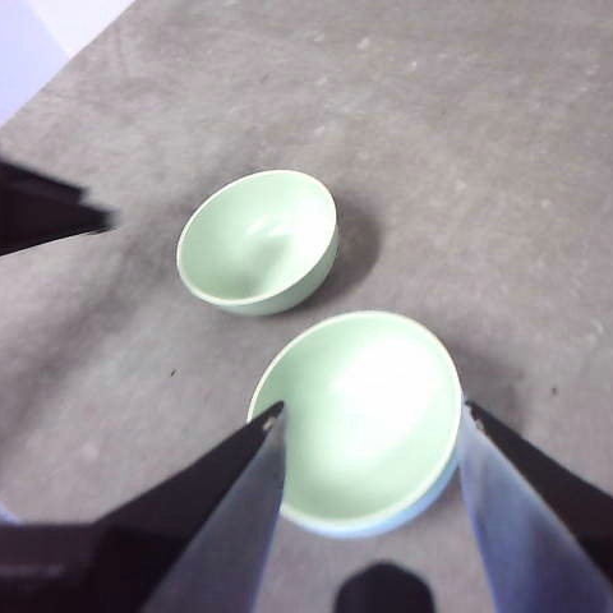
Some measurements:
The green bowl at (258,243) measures 13.4 centimetres across.
